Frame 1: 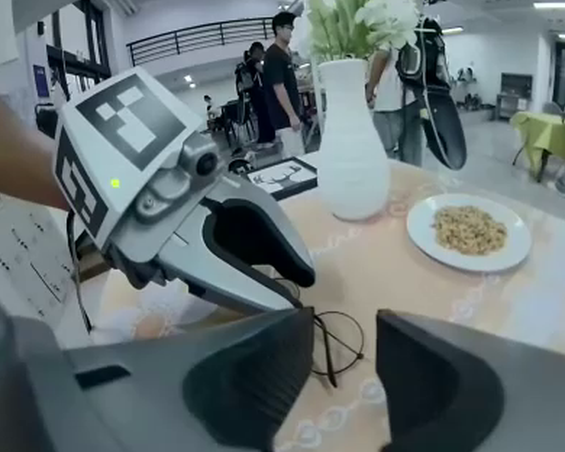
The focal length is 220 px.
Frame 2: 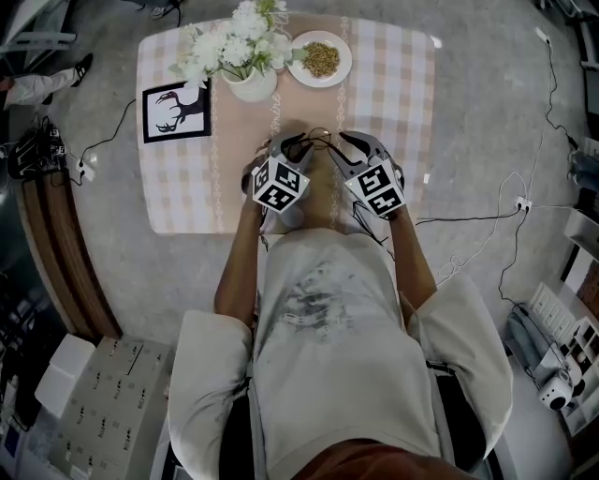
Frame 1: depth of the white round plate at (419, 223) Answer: 23.1 centimeters
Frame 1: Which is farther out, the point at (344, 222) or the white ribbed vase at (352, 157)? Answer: The point at (344, 222)
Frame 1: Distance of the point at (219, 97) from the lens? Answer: 507.7 centimeters
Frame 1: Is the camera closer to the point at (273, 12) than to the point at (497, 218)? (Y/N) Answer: N
